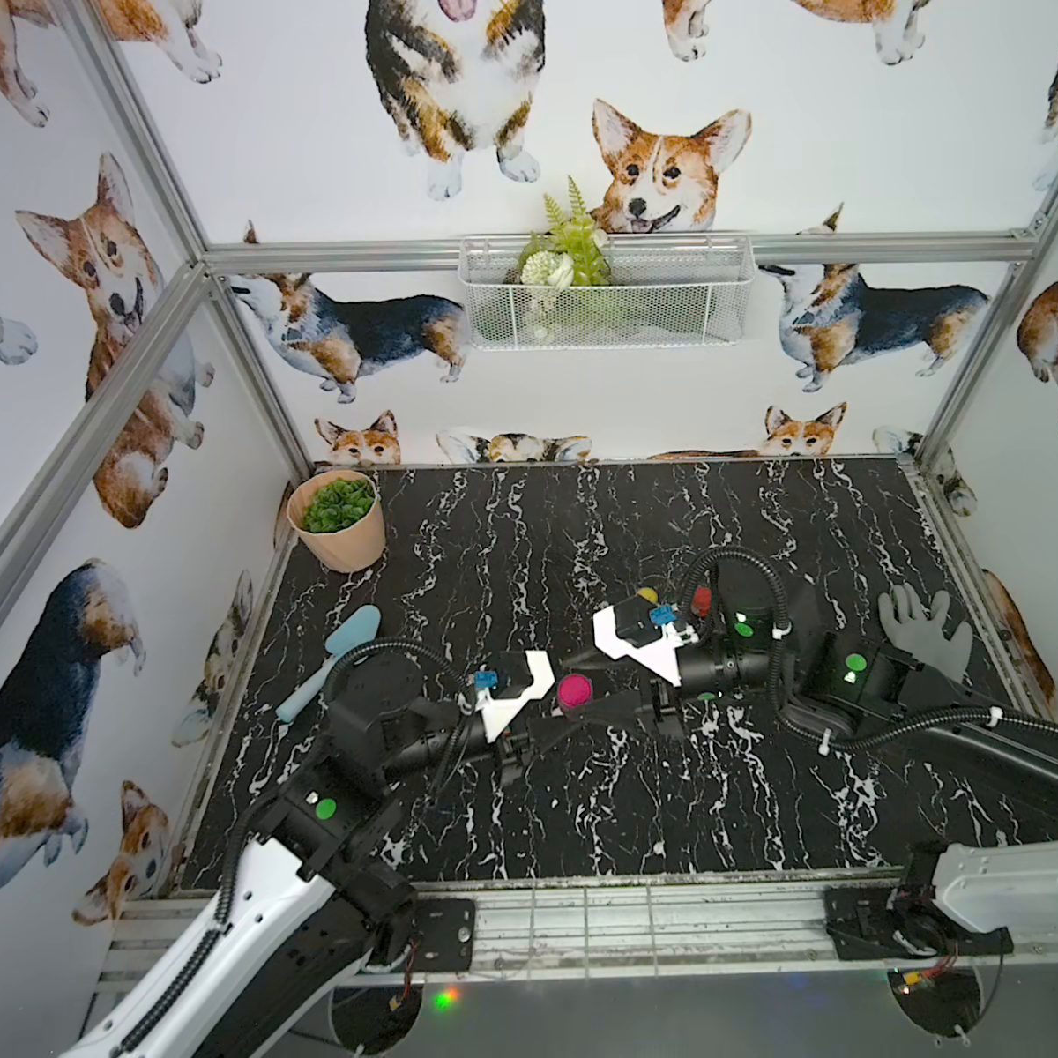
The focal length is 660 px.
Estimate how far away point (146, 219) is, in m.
0.848
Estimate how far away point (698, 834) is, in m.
0.825
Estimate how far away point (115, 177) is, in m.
0.791
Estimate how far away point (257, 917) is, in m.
0.468
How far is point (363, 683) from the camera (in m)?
0.520
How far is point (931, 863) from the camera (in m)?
0.666
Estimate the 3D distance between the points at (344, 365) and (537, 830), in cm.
79.5
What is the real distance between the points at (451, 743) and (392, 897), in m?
0.222
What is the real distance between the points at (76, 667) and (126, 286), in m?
0.455
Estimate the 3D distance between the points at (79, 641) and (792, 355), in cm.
106.9
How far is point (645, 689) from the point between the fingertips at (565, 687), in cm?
8.9
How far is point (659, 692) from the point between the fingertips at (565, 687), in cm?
9.7
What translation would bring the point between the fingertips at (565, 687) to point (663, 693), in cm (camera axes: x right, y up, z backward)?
8.4, 0.8, 5.4
